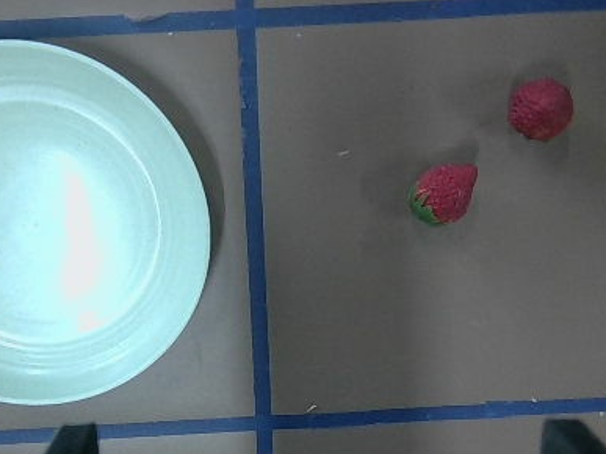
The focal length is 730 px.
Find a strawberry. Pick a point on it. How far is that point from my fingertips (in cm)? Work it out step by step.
Where the fingertips would meet: pixel (319, 436), depth ≈ 15.9 cm
Strawberry: pixel (443, 191), depth ≈ 39.2 cm
Forward = object depth - fingertip depth = 39.2 - 15.9 = 23.3 cm
Right of the fingertips ≈ 8.3 cm
Down from the fingertips ≈ -7.5 cm
Total distance = √(forward² + right² + down²) = √(23.3² + 8.3² + (-7.5)²) = 25.8 cm
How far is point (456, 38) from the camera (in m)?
0.395
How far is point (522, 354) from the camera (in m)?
0.449
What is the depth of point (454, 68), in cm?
40.0
